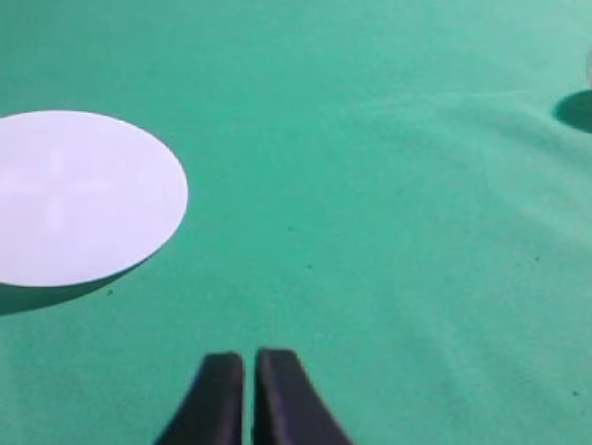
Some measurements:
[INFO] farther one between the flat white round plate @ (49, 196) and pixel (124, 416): the flat white round plate @ (49, 196)
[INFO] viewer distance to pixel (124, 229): 11.8 inches
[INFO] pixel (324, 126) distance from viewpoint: 14.2 inches
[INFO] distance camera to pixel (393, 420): 9.6 inches
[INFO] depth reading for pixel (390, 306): 11.0 inches
